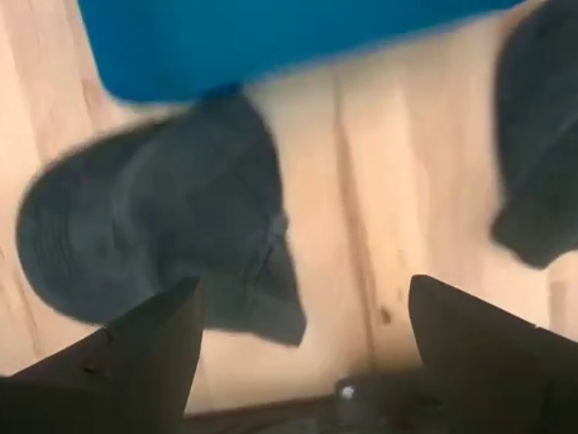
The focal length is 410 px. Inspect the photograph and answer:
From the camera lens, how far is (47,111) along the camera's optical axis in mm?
304

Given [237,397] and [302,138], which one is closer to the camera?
[302,138]

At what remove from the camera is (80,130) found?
307mm

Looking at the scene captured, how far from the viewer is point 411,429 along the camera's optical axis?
0.919 ft

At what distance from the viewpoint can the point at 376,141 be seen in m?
0.305

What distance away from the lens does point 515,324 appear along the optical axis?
0.077m

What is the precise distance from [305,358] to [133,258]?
16.3 cm

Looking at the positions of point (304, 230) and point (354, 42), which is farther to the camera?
point (304, 230)

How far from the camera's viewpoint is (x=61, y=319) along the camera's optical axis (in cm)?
33.4

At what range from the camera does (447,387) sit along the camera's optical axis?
89mm

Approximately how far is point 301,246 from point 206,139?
0.108 m

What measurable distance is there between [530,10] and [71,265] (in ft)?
1.218

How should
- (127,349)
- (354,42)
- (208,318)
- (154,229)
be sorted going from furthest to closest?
1. (208,318)
2. (154,229)
3. (354,42)
4. (127,349)

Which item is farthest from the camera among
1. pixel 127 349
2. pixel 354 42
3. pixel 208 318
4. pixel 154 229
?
pixel 208 318

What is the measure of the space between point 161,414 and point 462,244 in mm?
292

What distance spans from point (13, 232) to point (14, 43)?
5.72 inches

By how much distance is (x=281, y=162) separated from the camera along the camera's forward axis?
12.11 inches

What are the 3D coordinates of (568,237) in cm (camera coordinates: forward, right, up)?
(29.8, 20.0, -1.5)

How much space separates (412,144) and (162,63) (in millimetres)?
191

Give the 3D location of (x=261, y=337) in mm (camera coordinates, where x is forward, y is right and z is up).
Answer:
(335, -23, -99)

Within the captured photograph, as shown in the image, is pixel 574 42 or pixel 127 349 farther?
pixel 574 42

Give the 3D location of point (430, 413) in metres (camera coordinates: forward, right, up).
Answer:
(0.281, 0.097, -0.134)

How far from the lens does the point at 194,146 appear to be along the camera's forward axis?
284 mm
